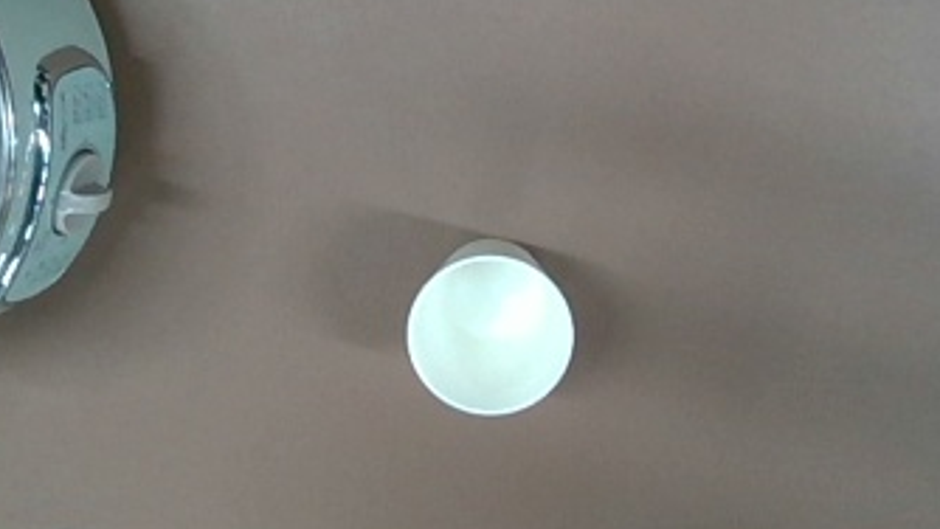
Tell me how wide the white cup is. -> Around 3.0 in.
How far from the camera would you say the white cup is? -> Around 20.1 in.
